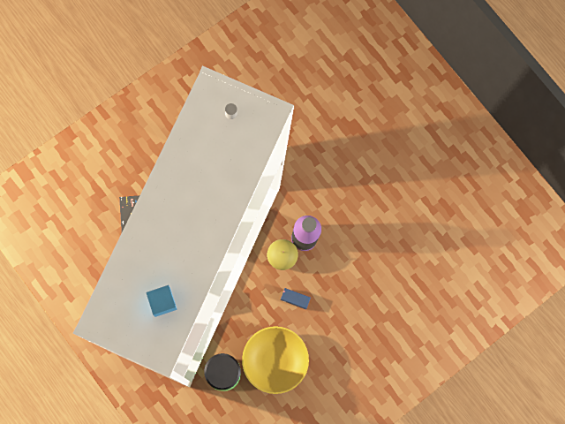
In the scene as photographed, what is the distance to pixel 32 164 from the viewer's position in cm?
211.5

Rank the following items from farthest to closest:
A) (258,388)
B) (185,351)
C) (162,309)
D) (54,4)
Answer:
(54,4) → (258,388) → (185,351) → (162,309)

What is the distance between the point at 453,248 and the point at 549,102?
0.397 metres

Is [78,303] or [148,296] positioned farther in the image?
[78,303]

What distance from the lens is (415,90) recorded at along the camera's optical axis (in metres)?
2.191

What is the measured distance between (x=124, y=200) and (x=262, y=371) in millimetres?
479

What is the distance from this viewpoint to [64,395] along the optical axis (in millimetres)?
2784

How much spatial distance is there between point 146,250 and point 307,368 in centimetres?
63.9

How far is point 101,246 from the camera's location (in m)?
2.083

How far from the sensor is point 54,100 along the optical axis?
2969mm

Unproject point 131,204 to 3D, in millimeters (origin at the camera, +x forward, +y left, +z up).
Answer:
(2078, 332, 16)

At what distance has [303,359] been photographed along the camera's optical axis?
2029 millimetres

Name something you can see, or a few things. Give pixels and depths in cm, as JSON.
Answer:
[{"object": "can", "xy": [222, 372], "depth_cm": 193.0}, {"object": "bottle", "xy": [305, 232], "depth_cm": 197.1}]

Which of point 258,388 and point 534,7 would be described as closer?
point 258,388

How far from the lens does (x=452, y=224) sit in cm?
212.8

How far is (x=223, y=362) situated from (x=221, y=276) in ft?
0.793

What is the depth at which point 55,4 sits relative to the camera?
3035mm

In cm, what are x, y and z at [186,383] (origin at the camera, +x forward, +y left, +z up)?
(189.0, 19.1, -34.2)
